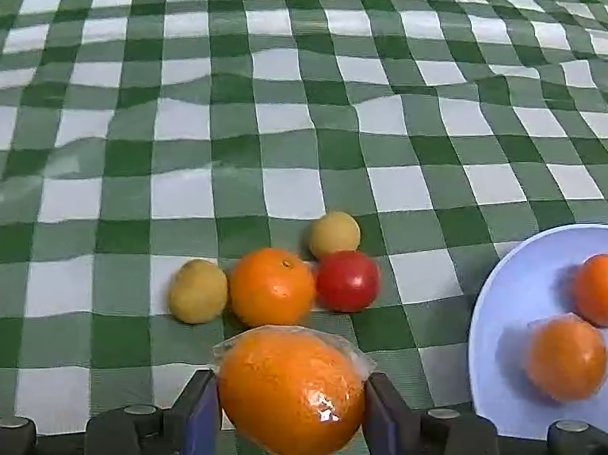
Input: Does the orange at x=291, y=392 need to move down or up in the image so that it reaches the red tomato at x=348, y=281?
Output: up
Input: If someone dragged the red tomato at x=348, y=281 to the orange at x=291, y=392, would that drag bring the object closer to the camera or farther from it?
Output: closer
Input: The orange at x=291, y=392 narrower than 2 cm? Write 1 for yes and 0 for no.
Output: 0
